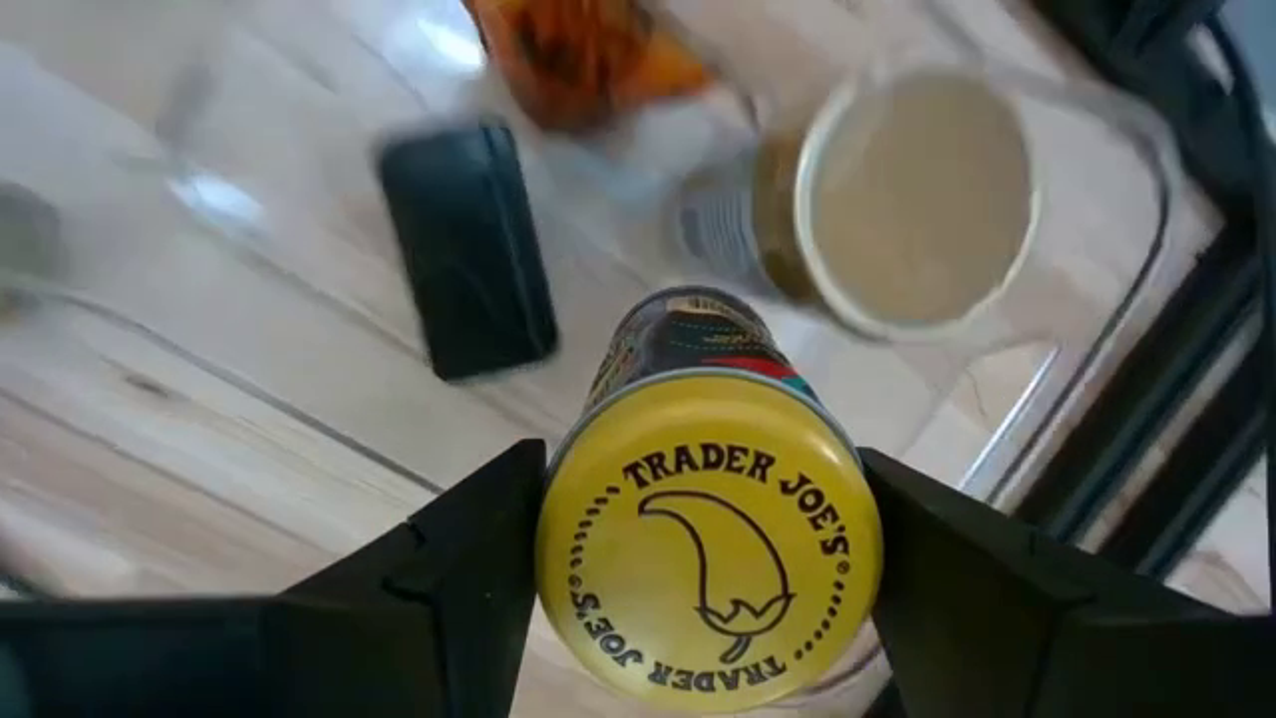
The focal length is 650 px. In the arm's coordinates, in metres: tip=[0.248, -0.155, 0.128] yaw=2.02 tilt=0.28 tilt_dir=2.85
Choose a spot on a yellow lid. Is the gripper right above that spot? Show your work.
Yellow lid: pixel (710, 529)
Going straight down, the gripper lands at: (700, 469)
Gap right in the picture: about -0.005 m
Gap up in the picture: about 0.000 m
Picture right, in the arm's axes = (cos(yaw), sin(yaw)) = (cos(2.02), sin(2.02)) = (-0.434, 0.901)
Picture up, in the arm's axes = (-sin(yaw), cos(yaw)) = (-0.901, -0.434)
Move = gap right * picture right + gap up * picture up = -0.005 * (-0.434, 0.901) + 0.000 * (-0.901, -0.434) = (0.002, -0.005) m
Target = tip + move = (0.248, -0.155) + (0.002, -0.005) = (0.250, -0.160) m
Distance to move = sqrt(0.002^2 + (-0.005)^2) = 0.005 m
Lined up (within 0.02 m)? 0.005 < 0.02, so yes
